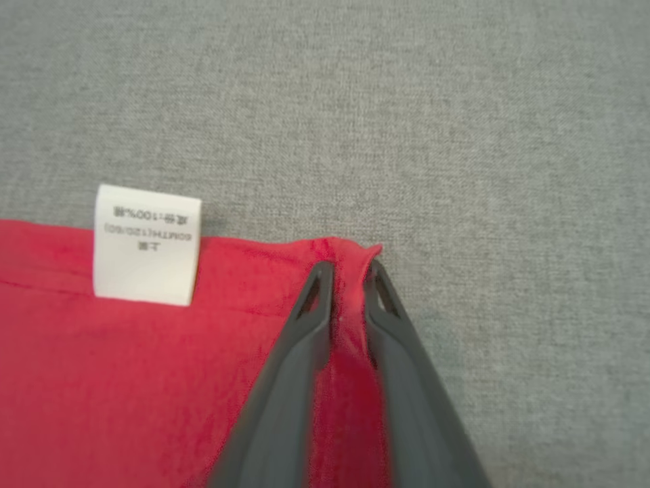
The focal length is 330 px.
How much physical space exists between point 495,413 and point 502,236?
52mm

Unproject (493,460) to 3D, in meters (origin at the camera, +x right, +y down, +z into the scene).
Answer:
(0.046, 0.059, 0.088)

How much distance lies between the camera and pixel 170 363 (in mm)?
93

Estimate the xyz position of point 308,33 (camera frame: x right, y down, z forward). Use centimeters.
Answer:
(-0.6, -8.2, 12.9)

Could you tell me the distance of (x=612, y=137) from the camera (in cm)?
11.5

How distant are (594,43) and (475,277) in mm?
114

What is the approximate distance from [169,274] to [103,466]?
0.05 meters

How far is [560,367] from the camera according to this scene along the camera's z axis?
9.4 cm

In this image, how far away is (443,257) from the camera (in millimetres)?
103

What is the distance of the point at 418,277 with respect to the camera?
101mm

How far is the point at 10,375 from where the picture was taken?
9.2 centimetres

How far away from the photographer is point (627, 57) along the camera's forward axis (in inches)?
4.94

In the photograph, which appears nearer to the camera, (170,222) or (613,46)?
(170,222)

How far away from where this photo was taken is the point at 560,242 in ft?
0.34

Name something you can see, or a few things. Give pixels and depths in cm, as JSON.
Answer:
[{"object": "white care tag", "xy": [146, 245], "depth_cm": 9.3}]

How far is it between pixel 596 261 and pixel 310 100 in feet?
0.36

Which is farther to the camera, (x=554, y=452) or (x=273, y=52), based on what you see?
(x=273, y=52)

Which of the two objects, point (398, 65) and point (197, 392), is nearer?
point (197, 392)
